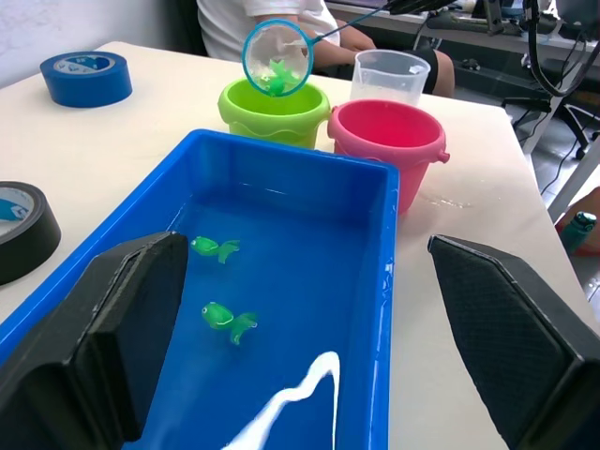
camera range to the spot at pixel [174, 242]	87 millimetres.
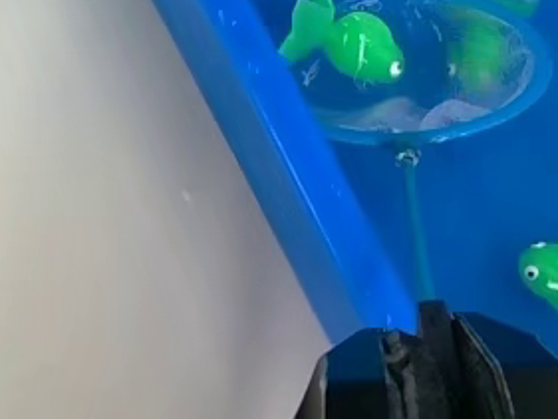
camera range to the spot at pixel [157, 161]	231 millimetres.
